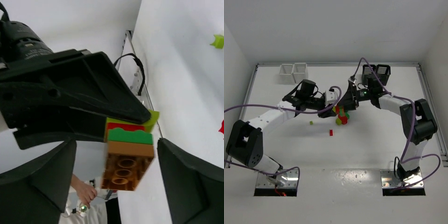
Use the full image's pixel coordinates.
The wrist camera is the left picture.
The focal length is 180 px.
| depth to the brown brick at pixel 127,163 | 4.9 in |
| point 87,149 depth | 62.5 in |
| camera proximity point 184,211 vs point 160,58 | Point 184,211 |
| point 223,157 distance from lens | 10.4 in |
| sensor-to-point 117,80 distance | 6.8 in |
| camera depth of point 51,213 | 3.6 in |
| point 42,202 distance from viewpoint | 3.2 in |
